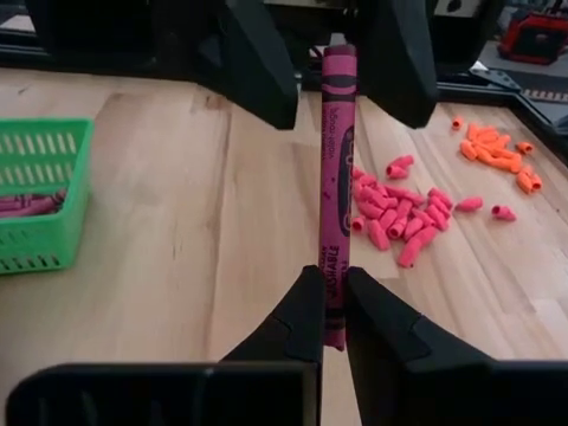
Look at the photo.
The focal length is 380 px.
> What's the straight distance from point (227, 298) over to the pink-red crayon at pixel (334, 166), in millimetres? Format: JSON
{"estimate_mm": 181}
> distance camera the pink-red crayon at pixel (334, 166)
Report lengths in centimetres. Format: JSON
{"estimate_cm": 9.7}
